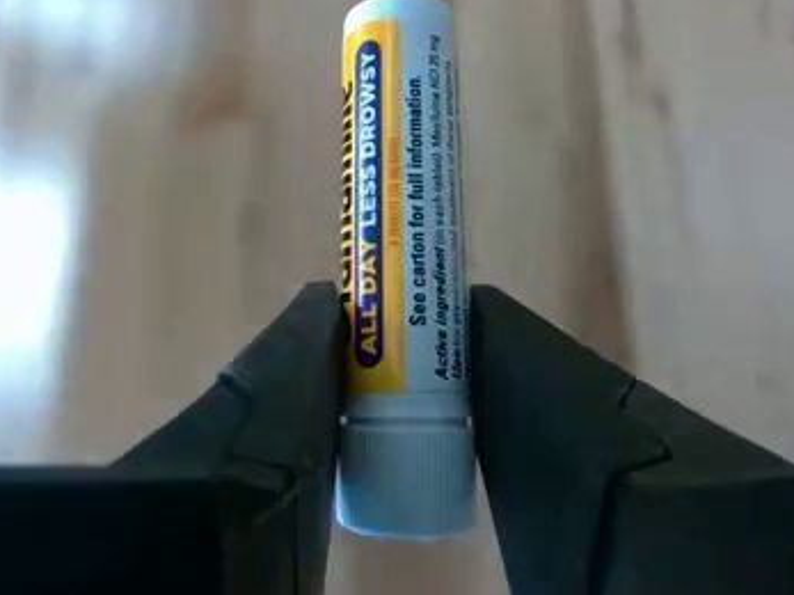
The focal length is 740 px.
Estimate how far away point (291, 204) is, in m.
0.27
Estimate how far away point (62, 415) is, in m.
0.29
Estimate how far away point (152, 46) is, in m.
0.33
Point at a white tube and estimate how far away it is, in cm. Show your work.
Location: (406, 442)
Endpoints: (342, 265), (463, 265)
Apparent span = 463 - 342 = 121 px
Real span ≈ 1.6 cm
Distance = focal length · real span / apparent span = 740 · 1.6 / 121 = 9.8 cm
